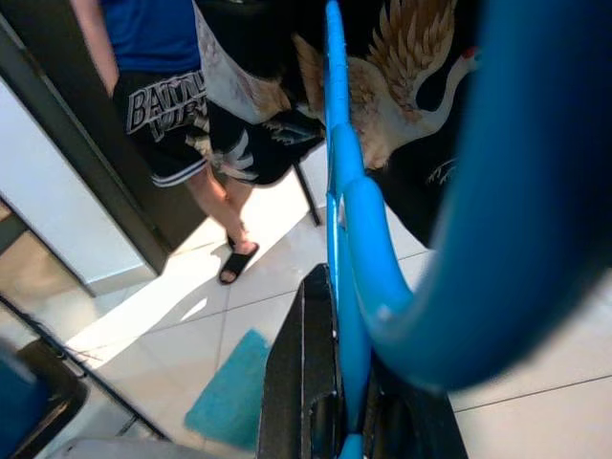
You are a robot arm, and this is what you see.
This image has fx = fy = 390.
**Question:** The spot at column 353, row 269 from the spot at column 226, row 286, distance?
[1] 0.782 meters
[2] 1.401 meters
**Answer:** 2

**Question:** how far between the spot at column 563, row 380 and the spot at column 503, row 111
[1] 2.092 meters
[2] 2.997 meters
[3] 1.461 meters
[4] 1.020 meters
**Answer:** 4

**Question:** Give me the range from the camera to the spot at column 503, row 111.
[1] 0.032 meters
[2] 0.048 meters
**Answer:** 2

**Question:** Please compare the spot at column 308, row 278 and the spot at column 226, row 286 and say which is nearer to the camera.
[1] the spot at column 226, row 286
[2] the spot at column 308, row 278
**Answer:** 2

